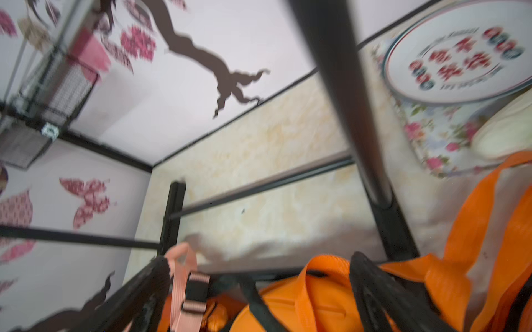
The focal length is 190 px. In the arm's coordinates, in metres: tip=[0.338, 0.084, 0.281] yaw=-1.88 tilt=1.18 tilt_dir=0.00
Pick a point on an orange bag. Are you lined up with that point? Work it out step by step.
Orange bag: at (311, 303)
Spot straight below the gripper: (369, 289)
Error right in the picture: about -0.051 m
Error up in the picture: about -0.015 m
Picture right, in the arm's axes = (cos(yaw), sin(yaw)) = (cos(-1.88), sin(-1.88)) = (-0.304, -0.953)
Picture up, in the arm's axes = (-sin(yaw), cos(yaw)) = (0.953, -0.304)
Move = error right * picture right + error up * picture up = -0.051 * (-0.304, -0.953) + (-0.015) * (0.953, -0.304) = (0.001, 0.053) m
Goal = tip + move = (0.338, 0.084) + (0.001, 0.053) = (0.339, 0.137) m
Distance to move = sqrt(0.001^2 + 0.053^2) = 0.053 m
Lined up (within 0.02 m)? 0.053 >= 0.02, so no
